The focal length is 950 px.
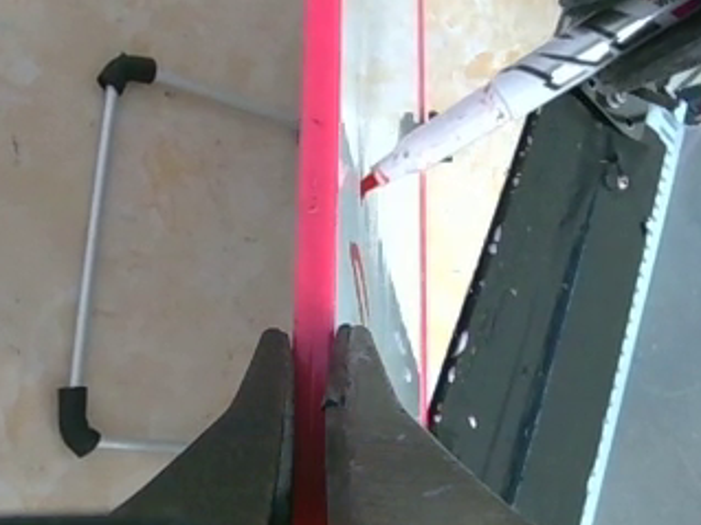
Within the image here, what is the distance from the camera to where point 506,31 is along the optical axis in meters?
0.55

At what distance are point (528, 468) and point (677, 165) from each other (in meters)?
0.26

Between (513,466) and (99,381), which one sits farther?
(513,466)

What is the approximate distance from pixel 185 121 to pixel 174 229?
4.7cm

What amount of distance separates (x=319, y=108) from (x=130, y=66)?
0.800 ft

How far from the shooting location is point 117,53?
1.248ft

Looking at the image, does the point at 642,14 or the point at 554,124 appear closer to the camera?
the point at 642,14

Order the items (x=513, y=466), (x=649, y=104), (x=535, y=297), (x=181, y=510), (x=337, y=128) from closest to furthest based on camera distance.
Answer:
(x=181, y=510) < (x=337, y=128) < (x=513, y=466) < (x=535, y=297) < (x=649, y=104)

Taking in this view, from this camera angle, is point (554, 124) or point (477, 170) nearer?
point (477, 170)

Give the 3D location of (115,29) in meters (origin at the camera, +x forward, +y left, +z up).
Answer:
(0.381, 0.096, 0.095)

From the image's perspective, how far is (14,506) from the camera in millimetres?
329

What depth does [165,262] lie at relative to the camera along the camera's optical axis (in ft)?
1.25

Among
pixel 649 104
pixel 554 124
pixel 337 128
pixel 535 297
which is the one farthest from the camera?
pixel 649 104

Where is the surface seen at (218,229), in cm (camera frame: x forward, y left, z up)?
(39.9, 5.6, 1.4)

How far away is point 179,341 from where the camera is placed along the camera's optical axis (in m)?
0.38

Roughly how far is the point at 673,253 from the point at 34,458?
436mm

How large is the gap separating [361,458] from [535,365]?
439 mm

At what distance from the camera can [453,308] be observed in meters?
0.49

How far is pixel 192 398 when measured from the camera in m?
0.38

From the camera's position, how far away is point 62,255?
13.87 inches

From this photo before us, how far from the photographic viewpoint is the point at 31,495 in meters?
0.33

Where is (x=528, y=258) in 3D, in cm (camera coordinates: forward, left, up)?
(52.9, -9.8, 0.3)

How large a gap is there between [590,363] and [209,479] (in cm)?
48.6
